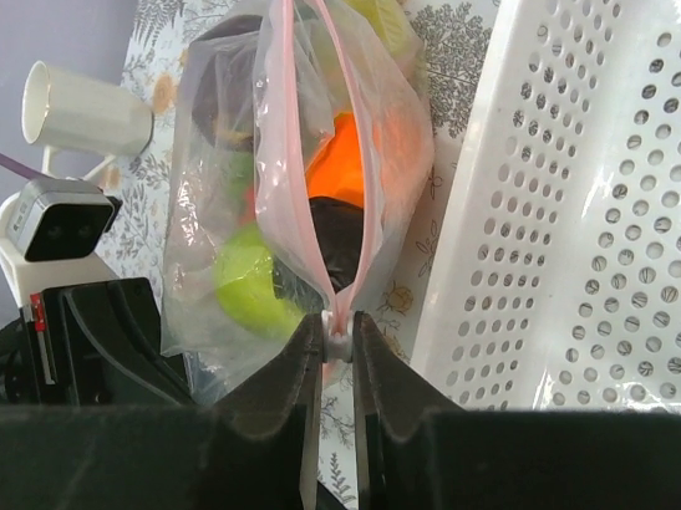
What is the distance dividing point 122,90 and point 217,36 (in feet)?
1.041

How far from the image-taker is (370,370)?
9.7cm

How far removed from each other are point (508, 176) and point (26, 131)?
0.505 m

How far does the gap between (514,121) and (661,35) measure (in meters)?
0.091

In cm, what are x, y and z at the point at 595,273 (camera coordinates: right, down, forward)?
(12.6, 0.9, 23.8)

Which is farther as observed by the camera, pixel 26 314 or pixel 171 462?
pixel 26 314

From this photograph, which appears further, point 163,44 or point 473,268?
point 163,44

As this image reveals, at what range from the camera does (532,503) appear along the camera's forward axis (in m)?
0.030

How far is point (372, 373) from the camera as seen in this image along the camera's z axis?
0.096 meters

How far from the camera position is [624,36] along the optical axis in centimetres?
23.0

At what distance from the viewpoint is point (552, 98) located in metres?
0.214

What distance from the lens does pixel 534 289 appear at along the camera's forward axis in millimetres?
244

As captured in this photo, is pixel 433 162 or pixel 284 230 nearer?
pixel 284 230

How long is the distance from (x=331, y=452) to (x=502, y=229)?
0.220 m

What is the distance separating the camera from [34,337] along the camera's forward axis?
0.252 m

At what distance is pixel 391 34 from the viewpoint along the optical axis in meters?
0.286

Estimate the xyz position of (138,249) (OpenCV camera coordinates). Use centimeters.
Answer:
(-23.5, -0.6, 57.1)
